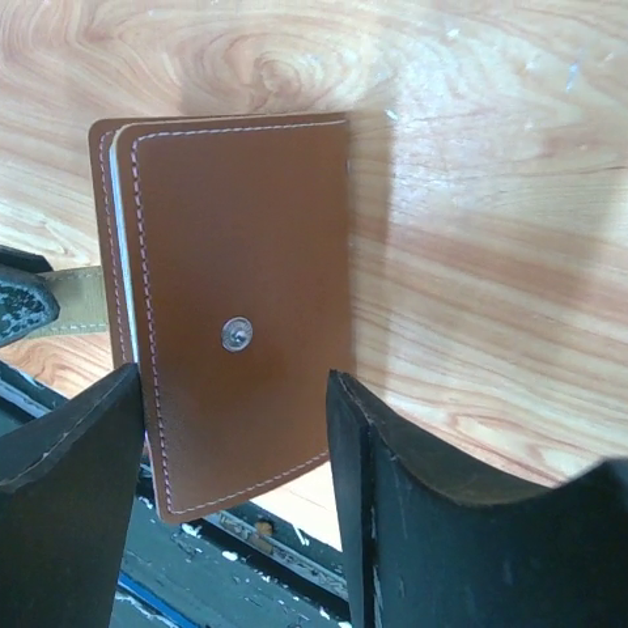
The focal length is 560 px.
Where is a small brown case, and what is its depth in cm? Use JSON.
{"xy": [219, 189], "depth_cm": 14.0}
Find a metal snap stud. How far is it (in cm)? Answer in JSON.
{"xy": [237, 327], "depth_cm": 15.0}
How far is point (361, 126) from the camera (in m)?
0.17
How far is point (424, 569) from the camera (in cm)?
6.0
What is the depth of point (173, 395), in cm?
14.4
